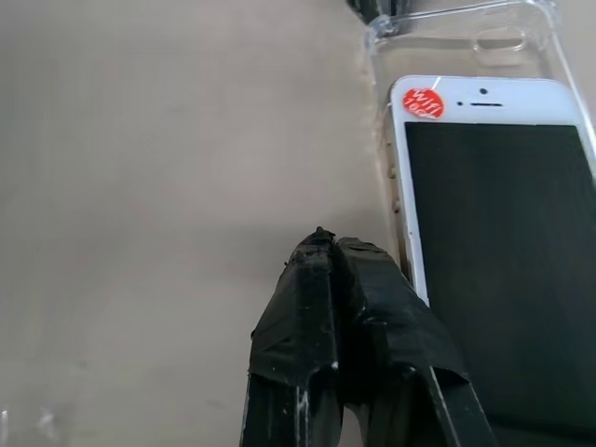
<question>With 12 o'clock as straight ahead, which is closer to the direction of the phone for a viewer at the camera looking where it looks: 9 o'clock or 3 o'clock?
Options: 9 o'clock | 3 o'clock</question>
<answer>3 o'clock</answer>
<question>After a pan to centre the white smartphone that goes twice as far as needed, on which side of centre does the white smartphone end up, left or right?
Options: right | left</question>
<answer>left</answer>
